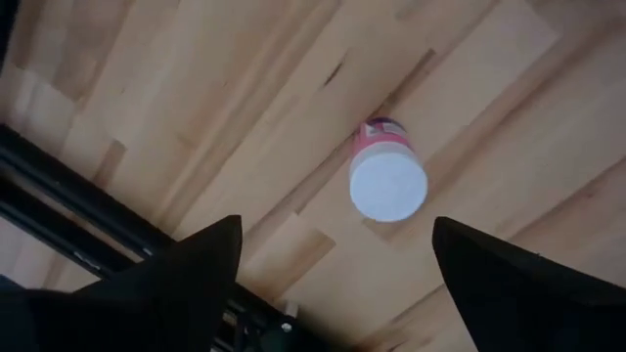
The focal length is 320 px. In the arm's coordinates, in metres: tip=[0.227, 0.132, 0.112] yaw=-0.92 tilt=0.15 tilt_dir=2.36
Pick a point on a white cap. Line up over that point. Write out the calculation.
White cap: pixel (387, 175)
Going straight down, the gripper lands at: (351, 181)
Offset right in the image ≈ 0.017 m
Offset up in the image ≈ 0.004 m
Image right, in the arm's axes = (cos(yaw), sin(yaw)) = (cos(-0.92), sin(-0.92)) = (0.606, -0.796)
Image up, in the arm's axes = (-sin(yaw), cos(yaw)) = (0.796, 0.606)
Move = offset right × image right + offset up × image up = 0.017 × (0.606, -0.796) + 0.004 × (0.796, 0.606) = (0.013, -0.011) m
New position = tip + move = (0.227, 0.132) + (0.013, -0.011) = (0.240, 0.121) m
Length of the move = √(0.013² + (-0.011)²) = 0.017 m
Lined up before moving (within 0.02 m)? 0.017 < 0.02, so yes
